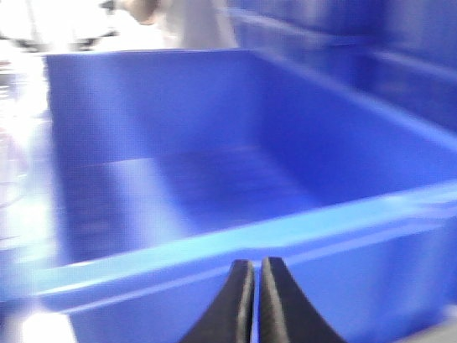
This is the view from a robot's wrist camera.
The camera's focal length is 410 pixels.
Measured left/right from the fingertips, the smooth-walled open blue bin at (351, 219) sits 5.7 cm right.
Along the gripper's pointing direction, the smooth-walled open blue bin at (351, 219) lies ahead of the fingertips by 12.0 cm.
